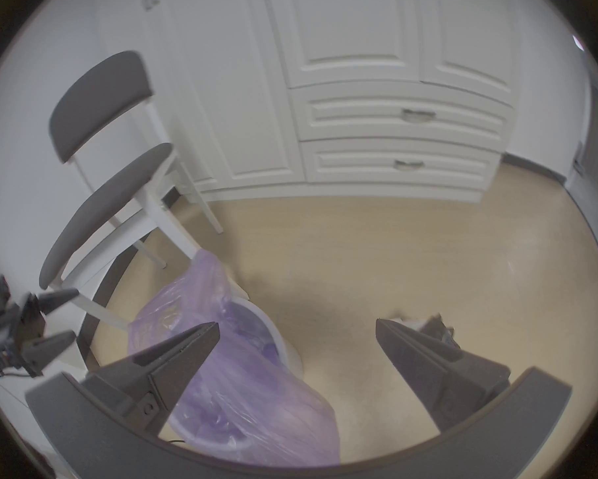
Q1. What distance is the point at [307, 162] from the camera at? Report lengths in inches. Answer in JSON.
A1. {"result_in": 24.9}

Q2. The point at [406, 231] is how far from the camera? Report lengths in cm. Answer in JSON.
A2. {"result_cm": 55.1}

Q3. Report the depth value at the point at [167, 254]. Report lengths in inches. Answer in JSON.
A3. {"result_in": 28.4}

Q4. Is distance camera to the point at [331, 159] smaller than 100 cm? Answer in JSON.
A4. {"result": true}

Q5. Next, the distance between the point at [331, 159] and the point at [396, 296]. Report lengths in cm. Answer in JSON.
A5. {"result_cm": 51.1}

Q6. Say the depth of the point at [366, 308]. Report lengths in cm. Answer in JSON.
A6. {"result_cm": 42.2}

